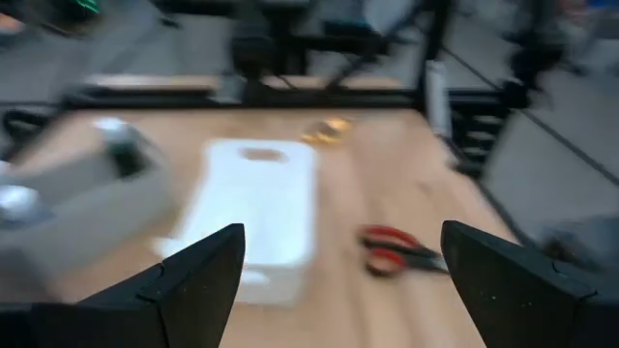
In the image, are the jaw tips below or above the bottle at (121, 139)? below
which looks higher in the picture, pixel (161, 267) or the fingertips the fingertips
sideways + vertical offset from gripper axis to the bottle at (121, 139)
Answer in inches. 10.2in to the left; 1.4in down
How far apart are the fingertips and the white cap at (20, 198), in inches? 13.2in
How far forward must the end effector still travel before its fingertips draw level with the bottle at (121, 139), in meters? 0.298m
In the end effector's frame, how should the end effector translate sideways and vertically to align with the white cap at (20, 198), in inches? 11.1in to the left; 2.5in down
